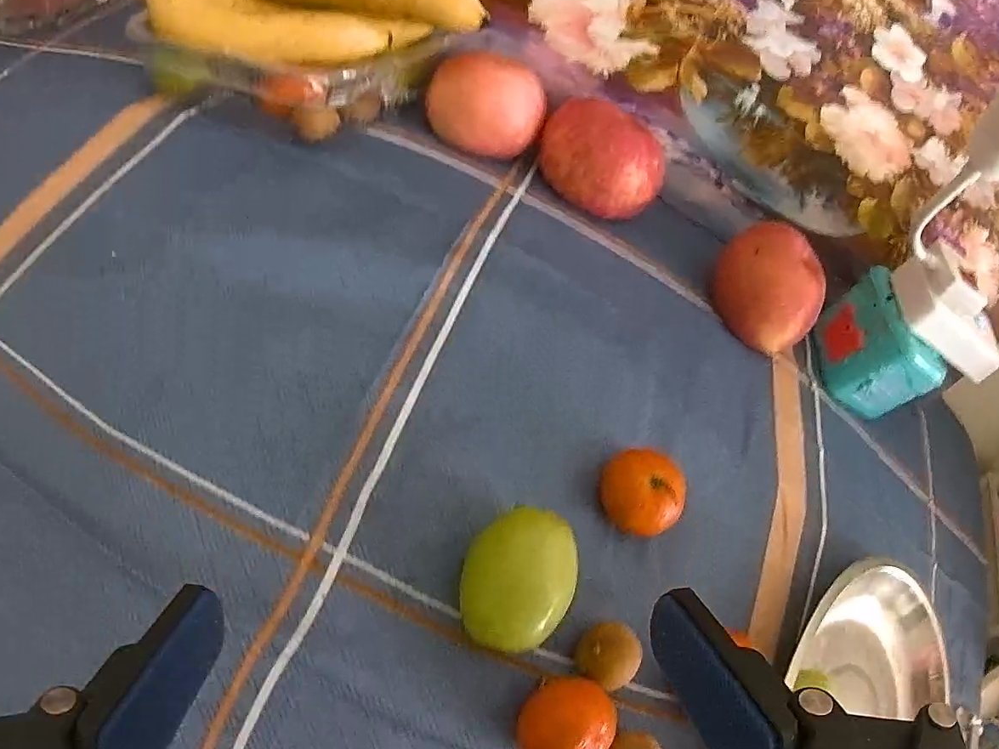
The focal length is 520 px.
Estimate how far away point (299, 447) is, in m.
0.193
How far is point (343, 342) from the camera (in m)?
0.214
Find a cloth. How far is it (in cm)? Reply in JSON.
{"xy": [252, 365], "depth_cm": 20.0}
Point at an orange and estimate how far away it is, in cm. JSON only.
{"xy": [564, 729], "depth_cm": 15.0}
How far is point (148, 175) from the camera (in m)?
0.224
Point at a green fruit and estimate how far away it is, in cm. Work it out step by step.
Pixel: (517, 591)
Opposite edges: (508, 651), (529, 508)
Apparent size = √((529 - 508)² + (651 - 508)²) = 145 px
True size ≈ 4.9 cm
Depth = focal length × true size / apparent size = 520 × 4.9 / 145 = 17.6 cm
